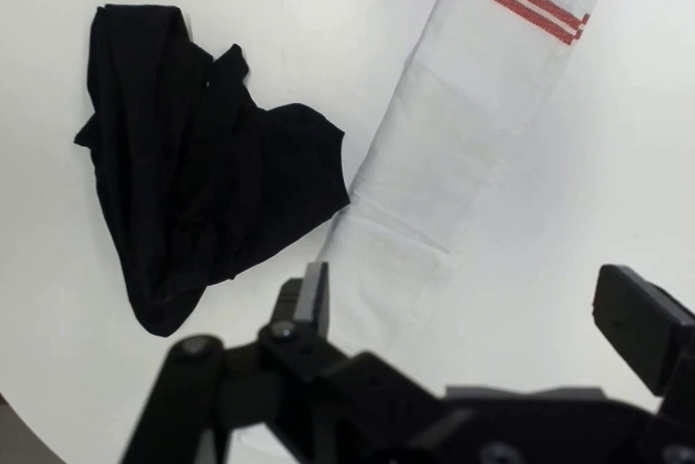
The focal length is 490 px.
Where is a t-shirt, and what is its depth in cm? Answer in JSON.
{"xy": [168, 179], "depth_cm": 40.3}
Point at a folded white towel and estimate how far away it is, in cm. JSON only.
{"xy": [447, 139], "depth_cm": 49.8}
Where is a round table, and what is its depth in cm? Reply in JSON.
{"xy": [646, 198], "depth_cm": 52.1}
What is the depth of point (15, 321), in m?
0.570
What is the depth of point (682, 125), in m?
0.497
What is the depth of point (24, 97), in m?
0.492
